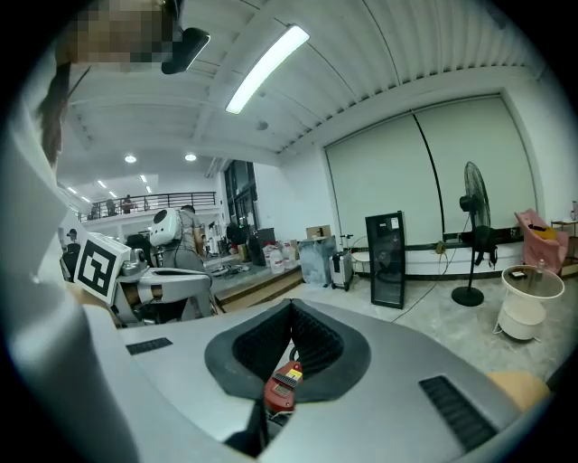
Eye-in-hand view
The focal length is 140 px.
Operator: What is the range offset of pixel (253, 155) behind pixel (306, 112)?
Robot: Approx. 74 centimeters.
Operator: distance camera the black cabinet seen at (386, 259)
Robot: Approx. 128 centimeters.
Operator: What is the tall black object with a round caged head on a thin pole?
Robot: It is a standing fan.
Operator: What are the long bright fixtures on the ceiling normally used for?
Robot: They are used to light up the room.
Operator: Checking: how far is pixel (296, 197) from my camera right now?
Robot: Approx. 307 centimeters.
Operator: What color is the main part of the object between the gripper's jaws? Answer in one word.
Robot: Red
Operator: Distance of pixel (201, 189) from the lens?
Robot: Approx. 654 centimeters.
